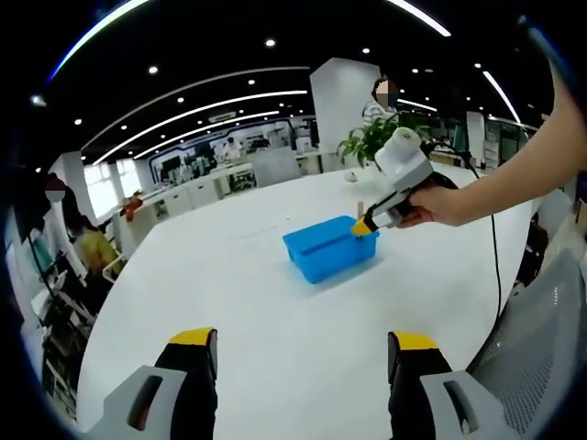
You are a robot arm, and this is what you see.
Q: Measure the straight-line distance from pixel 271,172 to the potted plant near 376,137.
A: 4.0 feet
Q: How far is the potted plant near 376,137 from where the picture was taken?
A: 2.1 feet
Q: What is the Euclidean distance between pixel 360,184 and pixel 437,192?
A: 2.2 feet
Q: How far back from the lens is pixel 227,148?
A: 14.8 feet
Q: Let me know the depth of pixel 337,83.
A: 7.4 feet
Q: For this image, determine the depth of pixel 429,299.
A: 0.8 feet
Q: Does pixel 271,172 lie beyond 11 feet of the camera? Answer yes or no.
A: no
